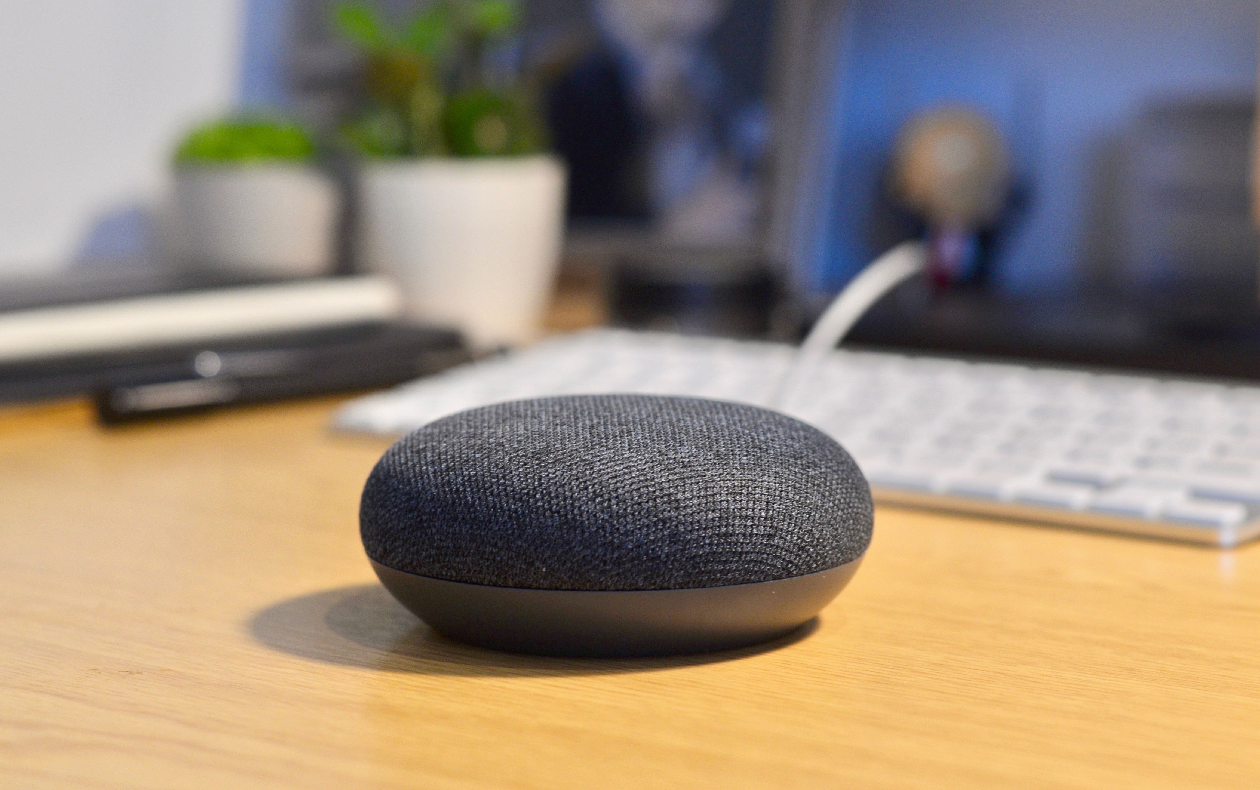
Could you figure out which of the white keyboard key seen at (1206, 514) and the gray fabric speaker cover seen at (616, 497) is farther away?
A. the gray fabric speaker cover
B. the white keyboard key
B.
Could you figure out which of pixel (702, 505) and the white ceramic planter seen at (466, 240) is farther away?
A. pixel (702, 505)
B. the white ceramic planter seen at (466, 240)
B.
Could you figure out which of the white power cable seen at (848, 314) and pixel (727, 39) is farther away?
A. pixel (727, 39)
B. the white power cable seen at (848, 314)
A.
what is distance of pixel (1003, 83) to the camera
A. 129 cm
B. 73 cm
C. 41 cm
B.
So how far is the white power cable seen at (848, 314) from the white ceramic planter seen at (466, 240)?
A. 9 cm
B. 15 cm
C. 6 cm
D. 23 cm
D.
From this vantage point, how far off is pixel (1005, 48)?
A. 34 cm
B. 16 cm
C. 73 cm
C.
